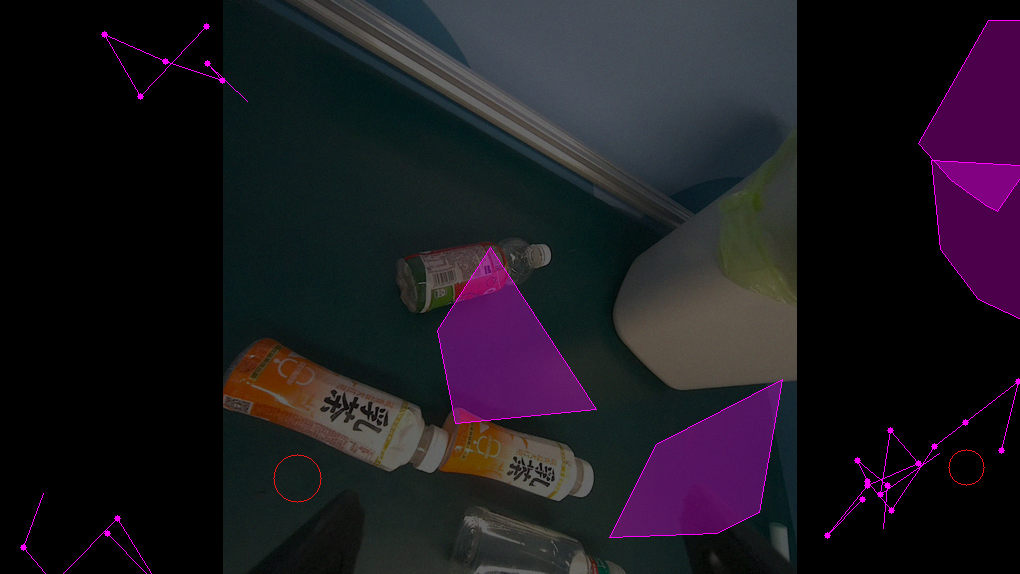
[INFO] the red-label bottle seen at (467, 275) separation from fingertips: 28.8 centimetres
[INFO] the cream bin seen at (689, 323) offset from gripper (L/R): Right by 22.2 centimetres
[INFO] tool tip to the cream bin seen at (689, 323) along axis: 30.1 centimetres
